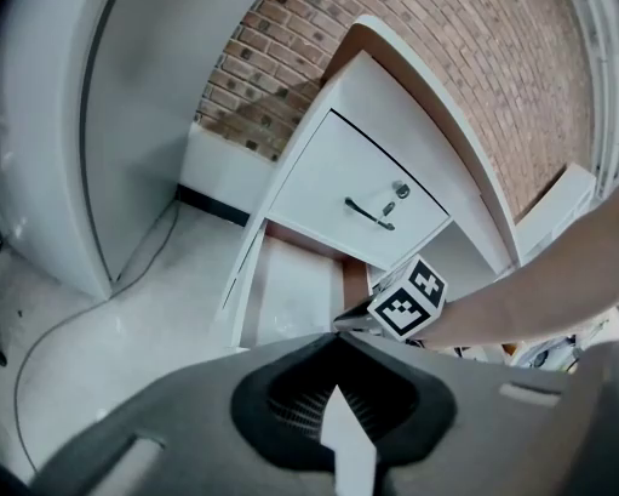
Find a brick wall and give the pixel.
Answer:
(435, 47)

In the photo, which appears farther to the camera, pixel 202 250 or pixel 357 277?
pixel 202 250

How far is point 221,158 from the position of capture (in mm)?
683

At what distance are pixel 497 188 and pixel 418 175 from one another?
132mm

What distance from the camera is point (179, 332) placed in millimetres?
500

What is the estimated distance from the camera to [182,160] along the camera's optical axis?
66.2 centimetres

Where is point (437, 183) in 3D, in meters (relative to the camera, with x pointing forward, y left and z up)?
(0.254, -0.214, 0.111)

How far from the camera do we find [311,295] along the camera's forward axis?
47.2cm

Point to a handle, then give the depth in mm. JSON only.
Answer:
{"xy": [367, 214], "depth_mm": 282}

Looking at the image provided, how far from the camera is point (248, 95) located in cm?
55.7

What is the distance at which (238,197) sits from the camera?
0.80m

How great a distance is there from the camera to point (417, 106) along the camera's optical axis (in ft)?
0.57

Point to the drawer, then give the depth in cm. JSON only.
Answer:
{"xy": [292, 294], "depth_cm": 44.6}

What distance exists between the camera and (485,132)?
0.60 m

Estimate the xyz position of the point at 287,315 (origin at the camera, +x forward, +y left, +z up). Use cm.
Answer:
(41.1, 5.2, -15.6)

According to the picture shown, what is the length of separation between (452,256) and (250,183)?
2.974ft

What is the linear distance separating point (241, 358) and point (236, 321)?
0.20 metres

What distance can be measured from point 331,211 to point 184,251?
0.64m

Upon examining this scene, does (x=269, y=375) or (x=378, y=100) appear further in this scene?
(x=378, y=100)

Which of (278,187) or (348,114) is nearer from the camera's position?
(348,114)
